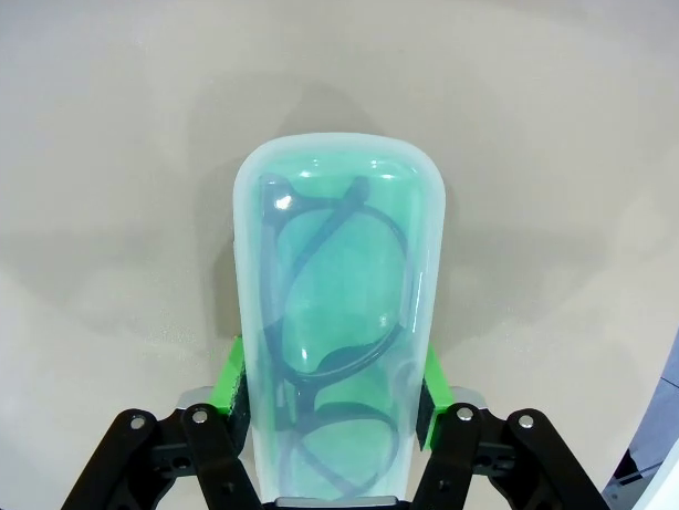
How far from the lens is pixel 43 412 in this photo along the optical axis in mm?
162

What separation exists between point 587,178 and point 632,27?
7.8 centimetres

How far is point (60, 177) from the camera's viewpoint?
0.427 feet

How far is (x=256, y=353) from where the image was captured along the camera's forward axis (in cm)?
12.1

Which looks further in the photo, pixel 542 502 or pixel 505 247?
pixel 505 247

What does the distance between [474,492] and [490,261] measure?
0.463ft

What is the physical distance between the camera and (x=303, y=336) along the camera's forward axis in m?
0.12

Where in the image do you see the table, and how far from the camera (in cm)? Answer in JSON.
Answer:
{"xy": [115, 155], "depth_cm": 13.0}

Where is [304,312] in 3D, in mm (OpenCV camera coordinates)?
(-10, 17, 119)

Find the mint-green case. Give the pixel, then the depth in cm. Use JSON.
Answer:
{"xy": [335, 321], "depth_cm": 12.0}

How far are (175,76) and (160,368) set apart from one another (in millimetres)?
118

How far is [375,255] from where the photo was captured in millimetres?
118

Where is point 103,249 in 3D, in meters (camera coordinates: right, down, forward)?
(-0.093, -0.003, 0.140)

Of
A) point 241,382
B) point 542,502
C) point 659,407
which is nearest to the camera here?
point 542,502

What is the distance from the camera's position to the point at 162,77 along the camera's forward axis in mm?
123

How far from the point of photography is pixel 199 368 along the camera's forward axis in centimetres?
15.7

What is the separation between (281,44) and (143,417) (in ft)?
0.41

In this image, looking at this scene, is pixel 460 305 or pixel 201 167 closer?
pixel 201 167

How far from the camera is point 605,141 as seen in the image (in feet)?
0.45
